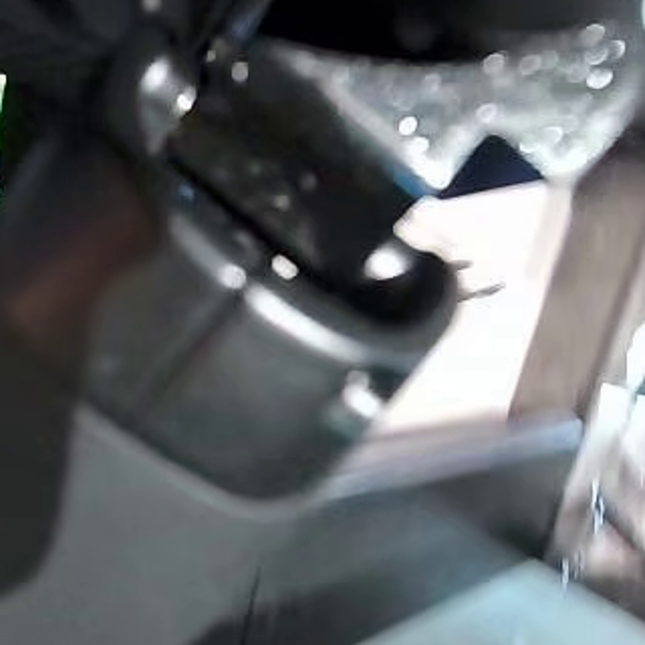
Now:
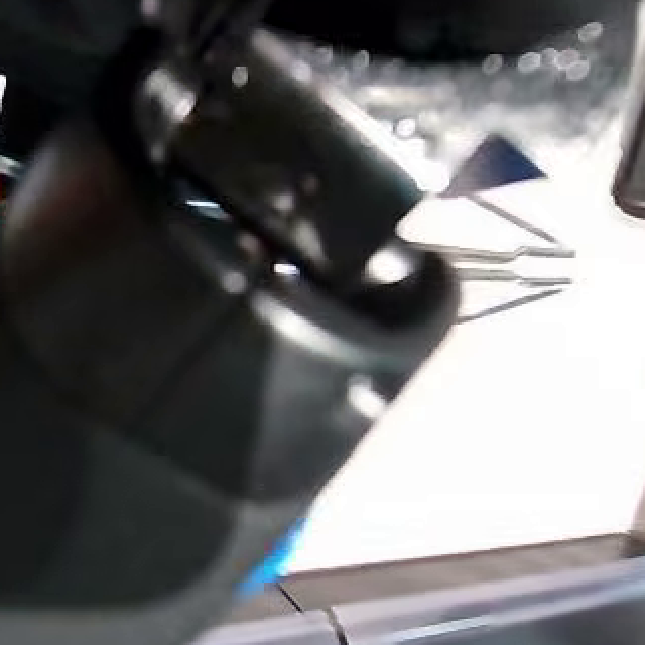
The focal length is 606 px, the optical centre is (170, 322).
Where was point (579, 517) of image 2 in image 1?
[467, 395]
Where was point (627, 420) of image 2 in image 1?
[507, 305]
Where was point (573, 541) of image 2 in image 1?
[463, 417]
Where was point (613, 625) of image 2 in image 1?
[500, 482]
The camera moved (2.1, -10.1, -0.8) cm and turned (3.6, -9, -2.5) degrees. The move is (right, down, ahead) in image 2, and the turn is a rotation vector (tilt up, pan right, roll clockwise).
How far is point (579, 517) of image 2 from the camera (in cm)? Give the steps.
Match in image 1: (467, 395)
Lens distortion: small
With the camera's turn undone = (467, 395) rotated by (-3.6, 9, 2.5) degrees = (595, 460)
Parallax in y = 460 - 517 = -57 px
Pixels from centre = 460 - 322 = 138 px
Depth = (focal length · move down - pixels from centre · move ahead) / parallax = (606 · (-10.1) - 138 · (-0.8)) / (-57) = (-6120.6 - (-110.4)) / (-57) = -6010.2 / (-57) = 105.4 cm
